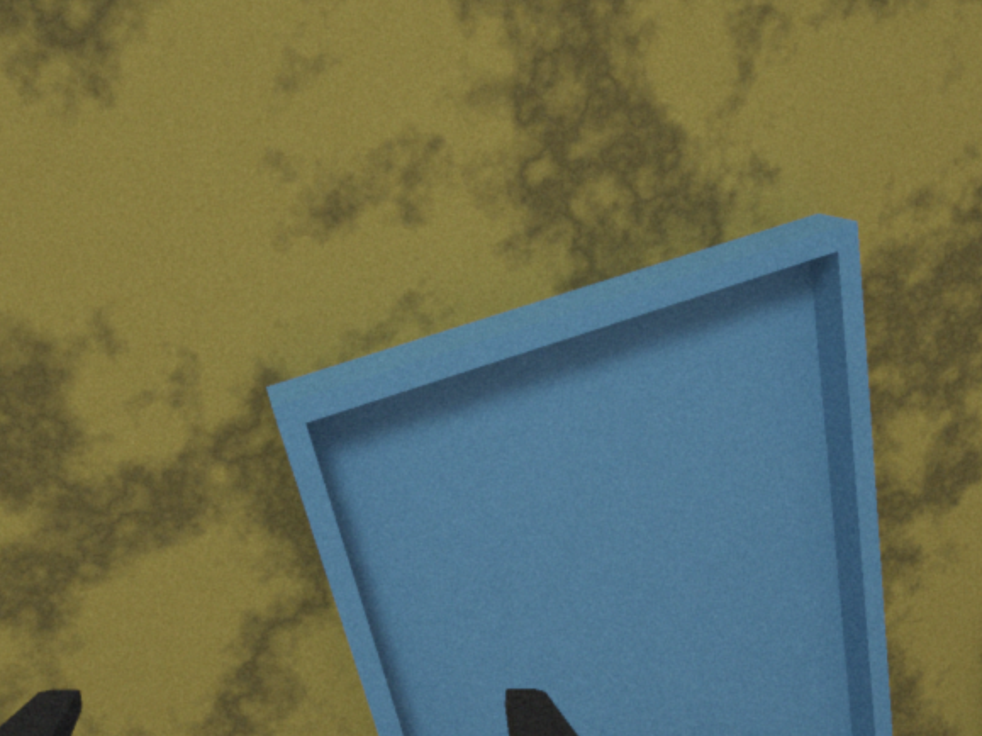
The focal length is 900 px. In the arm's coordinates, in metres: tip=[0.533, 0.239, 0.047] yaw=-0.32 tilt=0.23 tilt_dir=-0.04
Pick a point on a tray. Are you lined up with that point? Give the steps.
Tray: at (618, 519)
Spot straight below the gripper: (261, 518)
Error right in the picture ≈ 0.087 m
Error up in the picture ≈ -0.009 m
Picture right, in the arm's axes = (cos(yaw), sin(yaw)) = (cos(-0.32), sin(-0.32)) = (0.949, -0.315)
Picture up, in the arm's axes = (-sin(yaw), cos(yaw)) = (0.315, 0.949)
Move = error right × picture right + error up × picture up = 0.087 × (0.949, -0.315) + (-0.009) × (0.315, 0.949) = (0.080, -0.036) m
Goal = tip + move = (0.533, 0.239) + (0.080, -0.036) = (0.613, 0.203) m
Distance to move = √(0.080² + (-0.036)²) = 0.088 m
Lined up (within 0.02 m)? 0.088 ≥ 0.02, so no
